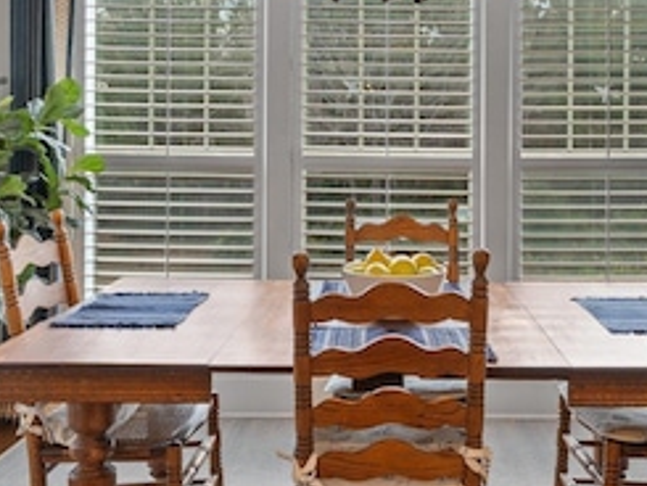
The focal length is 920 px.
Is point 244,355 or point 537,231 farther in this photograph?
point 537,231

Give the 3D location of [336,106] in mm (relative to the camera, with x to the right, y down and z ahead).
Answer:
(64, -621, 4108)

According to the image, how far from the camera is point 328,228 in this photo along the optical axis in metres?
4.20

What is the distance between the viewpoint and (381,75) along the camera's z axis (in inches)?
160

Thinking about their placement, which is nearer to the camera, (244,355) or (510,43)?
(244,355)

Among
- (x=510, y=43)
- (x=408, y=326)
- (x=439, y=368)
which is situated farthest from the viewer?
(x=510, y=43)

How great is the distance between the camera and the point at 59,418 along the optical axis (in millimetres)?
2598

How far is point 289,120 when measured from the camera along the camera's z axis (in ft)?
13.6

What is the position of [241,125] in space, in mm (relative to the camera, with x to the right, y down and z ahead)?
(-366, -541, 4164)

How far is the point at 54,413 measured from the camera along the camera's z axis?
8.68 ft

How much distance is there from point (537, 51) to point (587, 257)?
956mm

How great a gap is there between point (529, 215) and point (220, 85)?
1.52m

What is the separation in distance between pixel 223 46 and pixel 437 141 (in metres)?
1.06

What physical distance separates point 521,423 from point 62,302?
215 centimetres

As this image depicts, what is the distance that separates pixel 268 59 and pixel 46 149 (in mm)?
1044

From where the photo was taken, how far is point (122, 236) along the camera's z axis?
4254mm

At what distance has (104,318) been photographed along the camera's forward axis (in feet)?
8.60

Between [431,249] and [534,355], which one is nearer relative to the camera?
[534,355]

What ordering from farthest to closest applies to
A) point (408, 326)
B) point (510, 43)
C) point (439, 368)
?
point (510, 43)
point (408, 326)
point (439, 368)

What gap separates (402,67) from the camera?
4.05 m

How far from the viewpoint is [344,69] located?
4.07m

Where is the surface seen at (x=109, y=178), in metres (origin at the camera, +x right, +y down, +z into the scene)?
(-0.97, -0.31, 4.24)

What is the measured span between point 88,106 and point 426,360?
8.91 ft
